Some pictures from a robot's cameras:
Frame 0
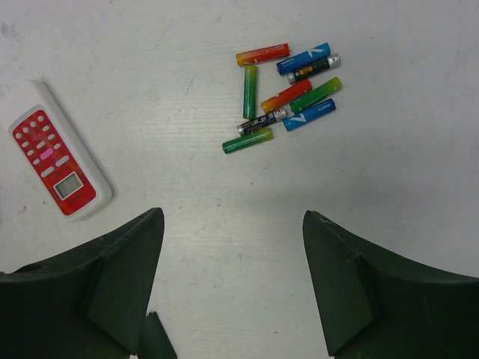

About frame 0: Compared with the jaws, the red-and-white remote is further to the left in the image.
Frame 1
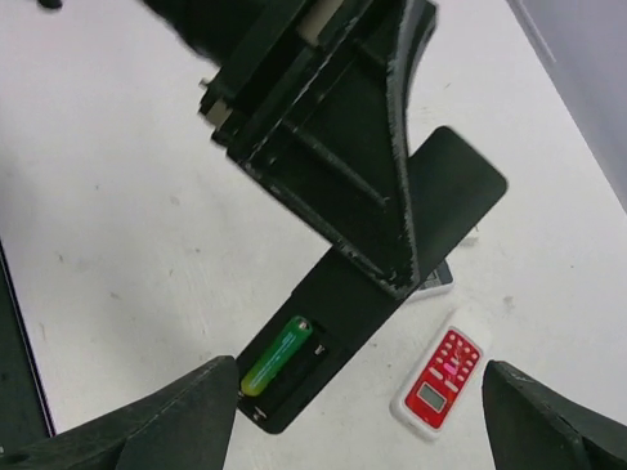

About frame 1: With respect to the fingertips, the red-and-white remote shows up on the right side of the frame.
